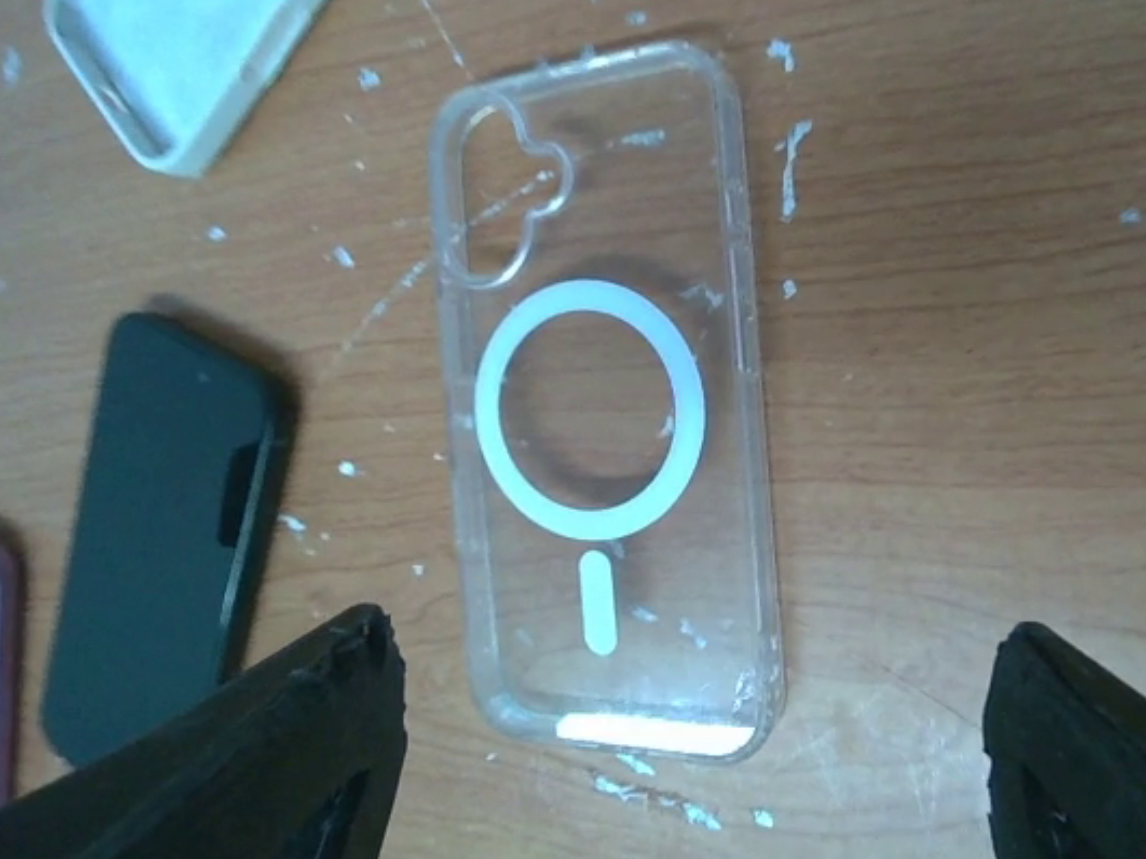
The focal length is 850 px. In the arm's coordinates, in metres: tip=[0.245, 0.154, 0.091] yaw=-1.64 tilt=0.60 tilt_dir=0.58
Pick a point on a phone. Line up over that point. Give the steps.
Phone: pixel (193, 430)
Where the gripper would land: (859, 515)
Error right in the image ≈ -0.182 m
Error up in the image ≈ 0.012 m
Image right, in the arm's axes = (cos(yaw), sin(yaw)) = (cos(-1.64), sin(-1.64)) = (-0.069, -0.998)
Image up, in the arm's axes = (-sin(yaw), cos(yaw)) = (0.998, -0.069)
Move = error right × image right + error up × image up = -0.182 × (-0.069, -0.998) + 0.012 × (0.998, -0.069) = (0.025, 0.181) m
Target = tip + move = (0.245, 0.154) + (0.025, 0.181) = (0.270, 0.335) m
Length of the move = √(0.025² + 0.181²) = 0.183 m
Lined up already (within 0.02 m)? 0.183 ≥ 0.02, so no
